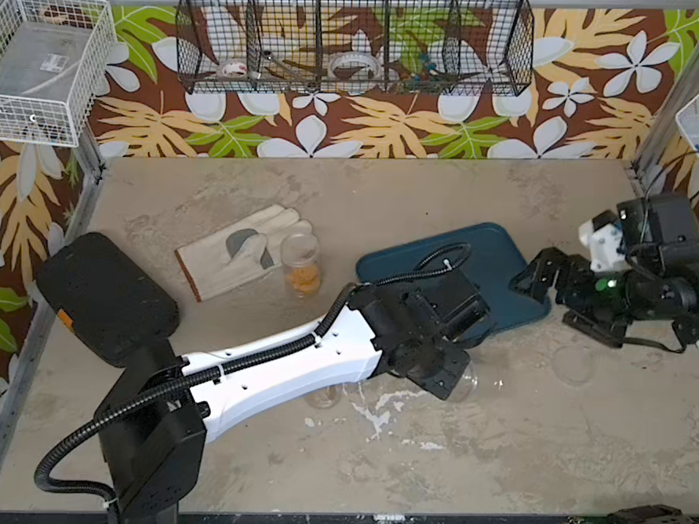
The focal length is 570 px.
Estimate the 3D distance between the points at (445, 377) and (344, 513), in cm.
27.8
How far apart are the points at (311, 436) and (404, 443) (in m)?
0.141
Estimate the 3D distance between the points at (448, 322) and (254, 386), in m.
0.237
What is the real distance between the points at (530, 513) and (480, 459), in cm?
9.5
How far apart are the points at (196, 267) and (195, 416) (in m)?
0.641
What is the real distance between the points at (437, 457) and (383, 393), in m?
0.125
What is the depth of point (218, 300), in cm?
102.7
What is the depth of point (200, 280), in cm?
103.7
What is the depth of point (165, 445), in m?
0.434
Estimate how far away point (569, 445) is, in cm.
86.4
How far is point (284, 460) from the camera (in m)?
0.852
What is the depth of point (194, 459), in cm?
44.2
